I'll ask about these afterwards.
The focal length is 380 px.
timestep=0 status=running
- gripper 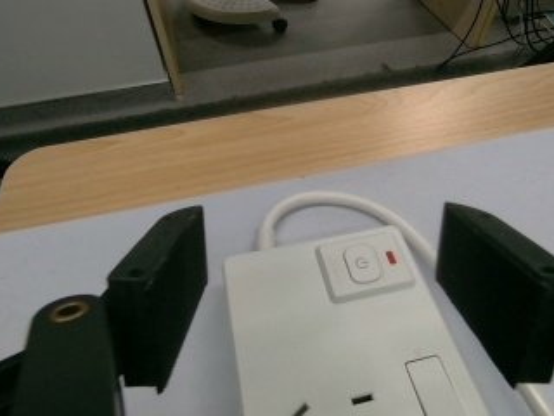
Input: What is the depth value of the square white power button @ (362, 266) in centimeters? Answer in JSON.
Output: {"answer_cm": 16.6}
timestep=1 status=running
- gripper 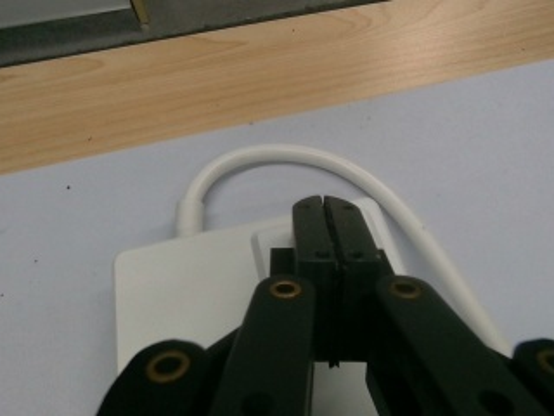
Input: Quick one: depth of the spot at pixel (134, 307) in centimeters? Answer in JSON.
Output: {"answer_cm": 10.9}
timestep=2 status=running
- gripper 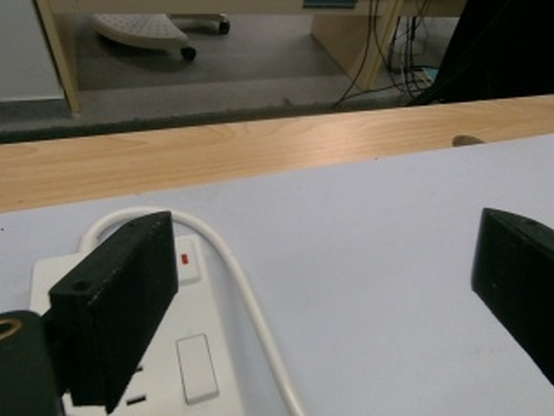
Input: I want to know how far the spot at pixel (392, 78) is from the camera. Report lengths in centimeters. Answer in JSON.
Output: {"answer_cm": 174.2}
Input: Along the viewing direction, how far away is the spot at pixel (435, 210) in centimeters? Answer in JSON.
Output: {"answer_cm": 30.1}
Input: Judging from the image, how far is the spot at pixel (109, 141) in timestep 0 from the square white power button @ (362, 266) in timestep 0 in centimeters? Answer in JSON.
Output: {"answer_cm": 22.5}
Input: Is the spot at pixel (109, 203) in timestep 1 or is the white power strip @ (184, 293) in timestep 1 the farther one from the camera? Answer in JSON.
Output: {"answer": "spot at pixel (109, 203) in timestep 1"}
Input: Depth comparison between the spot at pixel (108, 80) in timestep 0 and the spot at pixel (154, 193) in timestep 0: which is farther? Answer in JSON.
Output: {"answer": "spot at pixel (108, 80) in timestep 0"}
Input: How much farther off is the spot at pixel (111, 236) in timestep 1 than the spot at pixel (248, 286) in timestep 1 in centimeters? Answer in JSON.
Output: {"answer_cm": 3.8}
